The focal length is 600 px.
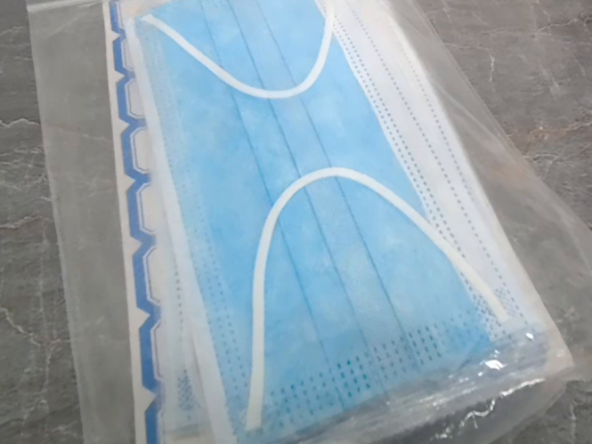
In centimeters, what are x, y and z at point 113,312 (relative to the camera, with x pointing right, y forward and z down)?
(-5.2, 18.8, 2.4)

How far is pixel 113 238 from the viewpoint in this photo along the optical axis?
0.200 m

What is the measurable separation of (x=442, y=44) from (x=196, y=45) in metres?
0.100

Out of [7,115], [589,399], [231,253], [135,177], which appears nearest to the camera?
[589,399]

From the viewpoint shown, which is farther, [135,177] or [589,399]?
[135,177]

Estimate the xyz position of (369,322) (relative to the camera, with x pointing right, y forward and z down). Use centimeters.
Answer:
(2.3, 17.5, 2.7)

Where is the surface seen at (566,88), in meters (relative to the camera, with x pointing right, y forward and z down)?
(0.111, 0.228, -0.051)

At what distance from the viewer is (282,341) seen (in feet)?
0.574

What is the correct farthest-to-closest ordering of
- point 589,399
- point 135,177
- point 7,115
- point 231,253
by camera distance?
point 7,115
point 135,177
point 231,253
point 589,399

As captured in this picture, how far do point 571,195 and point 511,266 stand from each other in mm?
42

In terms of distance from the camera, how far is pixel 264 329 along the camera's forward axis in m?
0.177

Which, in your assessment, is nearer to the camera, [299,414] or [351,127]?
[299,414]

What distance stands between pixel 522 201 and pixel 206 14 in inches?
5.78

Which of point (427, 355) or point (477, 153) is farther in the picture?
point (477, 153)

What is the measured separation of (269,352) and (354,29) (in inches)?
5.21

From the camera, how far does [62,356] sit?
18.3cm

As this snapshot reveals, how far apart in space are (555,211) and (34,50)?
21.1 centimetres

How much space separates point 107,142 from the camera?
0.722 feet

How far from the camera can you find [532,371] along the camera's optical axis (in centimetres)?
16.9

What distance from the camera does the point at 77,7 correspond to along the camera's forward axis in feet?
0.868

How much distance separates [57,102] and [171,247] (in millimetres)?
81

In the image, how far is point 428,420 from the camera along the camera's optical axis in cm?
16.5

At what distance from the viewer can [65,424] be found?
6.82 inches
